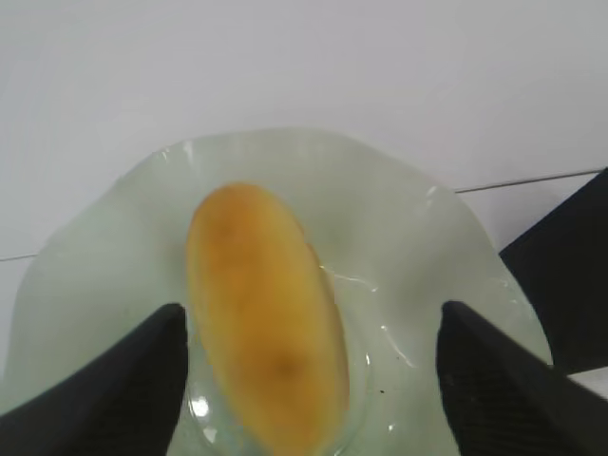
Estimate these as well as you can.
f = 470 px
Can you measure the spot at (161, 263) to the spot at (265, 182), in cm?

6.4

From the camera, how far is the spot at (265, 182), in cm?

23.3

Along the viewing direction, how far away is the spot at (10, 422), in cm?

6.9

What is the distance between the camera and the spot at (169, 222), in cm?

22.2

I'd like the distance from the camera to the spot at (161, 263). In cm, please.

22.4

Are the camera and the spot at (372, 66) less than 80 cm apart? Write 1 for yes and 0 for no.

1

